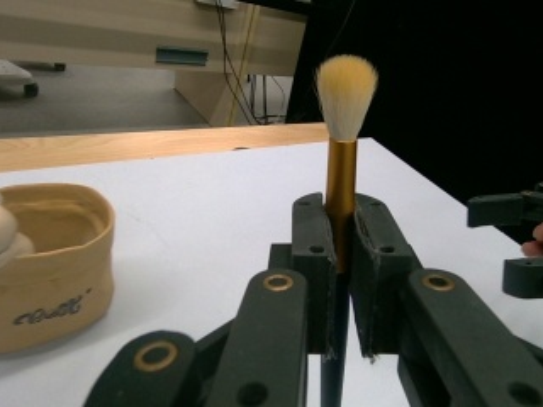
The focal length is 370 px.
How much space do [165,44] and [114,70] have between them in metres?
0.884

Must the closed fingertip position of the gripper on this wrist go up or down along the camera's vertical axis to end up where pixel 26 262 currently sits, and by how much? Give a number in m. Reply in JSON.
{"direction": "down", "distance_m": 0.022}

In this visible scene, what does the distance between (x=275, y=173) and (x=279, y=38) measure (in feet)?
4.496

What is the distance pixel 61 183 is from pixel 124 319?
0.329ft

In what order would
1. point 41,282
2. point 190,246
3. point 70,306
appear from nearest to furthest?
point 41,282, point 70,306, point 190,246

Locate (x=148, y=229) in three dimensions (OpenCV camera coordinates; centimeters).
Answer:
(-10.9, 2.4, 33.9)

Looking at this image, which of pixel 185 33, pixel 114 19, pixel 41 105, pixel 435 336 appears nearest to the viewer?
pixel 435 336

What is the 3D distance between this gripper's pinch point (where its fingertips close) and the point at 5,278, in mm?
176

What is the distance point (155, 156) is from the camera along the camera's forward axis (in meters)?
0.472

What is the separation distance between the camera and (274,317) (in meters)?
0.062

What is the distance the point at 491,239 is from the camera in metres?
0.468

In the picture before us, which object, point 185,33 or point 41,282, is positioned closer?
point 41,282

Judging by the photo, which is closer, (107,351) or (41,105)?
(107,351)

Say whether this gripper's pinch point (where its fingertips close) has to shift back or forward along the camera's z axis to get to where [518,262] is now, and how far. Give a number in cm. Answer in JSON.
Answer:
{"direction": "forward", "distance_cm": 8.7}

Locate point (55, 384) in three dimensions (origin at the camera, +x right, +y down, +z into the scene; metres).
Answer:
(-0.124, 0.104, 0.221)

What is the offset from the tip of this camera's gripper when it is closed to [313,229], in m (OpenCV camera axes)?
(-0.008, -0.001, -0.023)

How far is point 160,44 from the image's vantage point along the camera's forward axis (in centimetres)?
140.6

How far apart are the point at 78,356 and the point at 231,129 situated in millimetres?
414

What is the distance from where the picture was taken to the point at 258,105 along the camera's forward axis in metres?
1.950

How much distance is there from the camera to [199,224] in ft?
1.182

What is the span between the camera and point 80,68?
204.3 centimetres

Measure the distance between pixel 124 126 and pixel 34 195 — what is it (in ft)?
5.103

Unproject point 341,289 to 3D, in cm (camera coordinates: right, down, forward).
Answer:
(1.9, 2.3, 9.9)

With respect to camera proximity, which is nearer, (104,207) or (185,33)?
(104,207)

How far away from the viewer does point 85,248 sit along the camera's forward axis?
8.33 inches

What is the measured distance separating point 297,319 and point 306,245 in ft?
0.077

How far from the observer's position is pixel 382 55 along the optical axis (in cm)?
132.9
